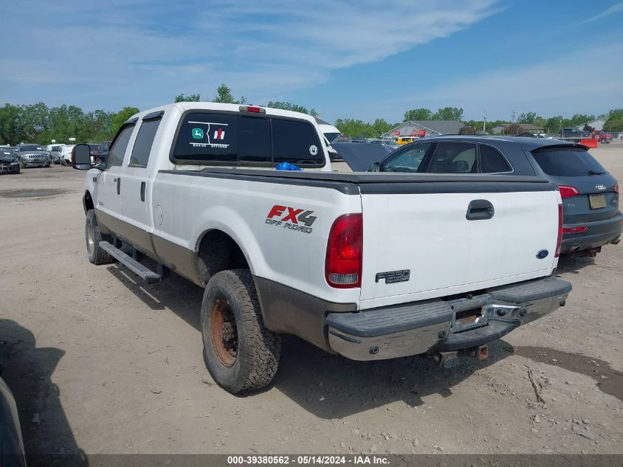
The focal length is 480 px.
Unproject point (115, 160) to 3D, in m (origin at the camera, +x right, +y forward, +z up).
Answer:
(-2.32, 5.72, 0.86)

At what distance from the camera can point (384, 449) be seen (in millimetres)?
2873

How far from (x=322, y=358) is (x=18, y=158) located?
1159 inches

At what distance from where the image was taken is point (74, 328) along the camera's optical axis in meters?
4.72

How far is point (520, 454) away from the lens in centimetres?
283

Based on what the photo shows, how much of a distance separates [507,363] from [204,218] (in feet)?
8.88

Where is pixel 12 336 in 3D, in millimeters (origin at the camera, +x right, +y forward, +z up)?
(-2803, 4533, -967)

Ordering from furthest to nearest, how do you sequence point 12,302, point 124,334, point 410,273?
1. point 12,302
2. point 124,334
3. point 410,273

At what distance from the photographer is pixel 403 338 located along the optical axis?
8.47 feet

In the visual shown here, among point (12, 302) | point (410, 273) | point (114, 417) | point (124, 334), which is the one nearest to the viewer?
point (410, 273)

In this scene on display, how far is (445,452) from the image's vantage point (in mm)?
2843

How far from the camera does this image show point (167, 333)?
461 centimetres

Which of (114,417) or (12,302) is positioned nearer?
(114,417)

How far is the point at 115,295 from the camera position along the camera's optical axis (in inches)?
225

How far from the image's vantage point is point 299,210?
2.67 meters

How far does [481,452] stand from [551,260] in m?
1.47

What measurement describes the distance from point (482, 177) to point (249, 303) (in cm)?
178

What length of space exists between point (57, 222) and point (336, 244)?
9.92 meters

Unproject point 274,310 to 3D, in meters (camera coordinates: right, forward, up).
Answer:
(-0.23, 2.94, -0.47)

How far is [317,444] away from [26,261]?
620cm

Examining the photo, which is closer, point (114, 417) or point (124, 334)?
point (114, 417)

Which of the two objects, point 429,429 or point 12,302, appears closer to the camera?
point 429,429

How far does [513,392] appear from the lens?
11.5 feet
